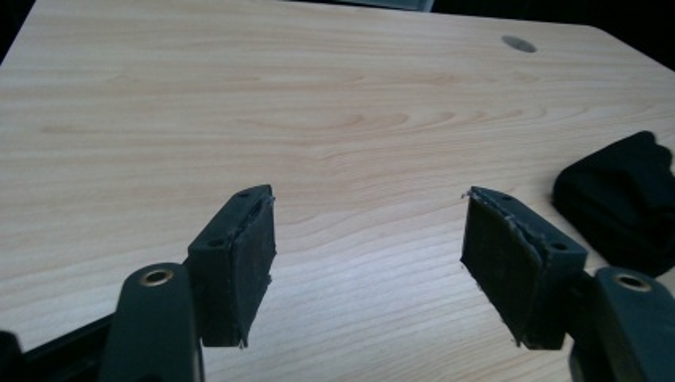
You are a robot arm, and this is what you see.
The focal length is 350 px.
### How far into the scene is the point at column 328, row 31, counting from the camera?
388 mm from the camera.

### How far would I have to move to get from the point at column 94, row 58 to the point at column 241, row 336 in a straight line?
Best guess: 299 mm.

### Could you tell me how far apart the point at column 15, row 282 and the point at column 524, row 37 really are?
Somewhere around 610 mm.

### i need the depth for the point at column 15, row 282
Its depth is about 152 mm.

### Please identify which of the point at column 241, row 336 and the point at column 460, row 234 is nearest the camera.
It looks like the point at column 241, row 336 is nearer.

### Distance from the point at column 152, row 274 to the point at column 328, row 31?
Best guess: 378 mm.

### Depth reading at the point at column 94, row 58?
Roughly 274 mm from the viewpoint.

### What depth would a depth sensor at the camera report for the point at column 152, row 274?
Depth: 66 mm.

